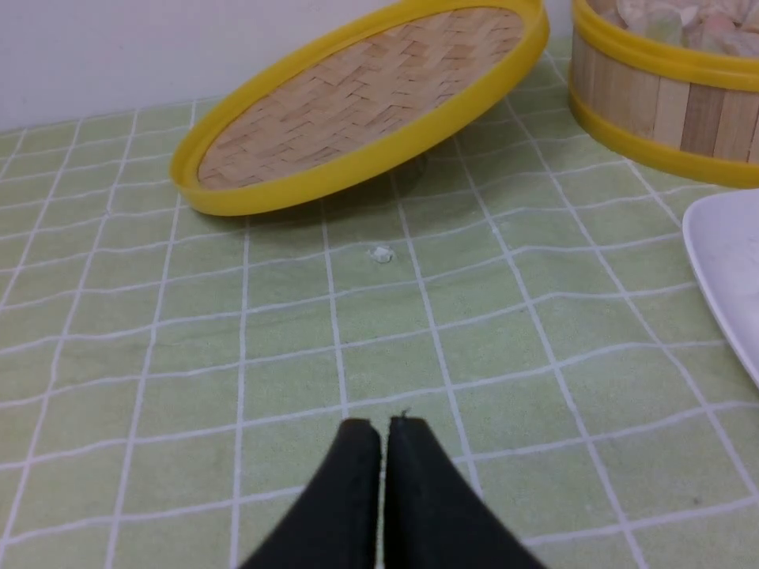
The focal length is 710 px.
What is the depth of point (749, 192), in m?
0.36
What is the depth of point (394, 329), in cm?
35.0
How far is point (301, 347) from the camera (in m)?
0.35
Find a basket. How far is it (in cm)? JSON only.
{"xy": [738, 123], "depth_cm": 38.1}
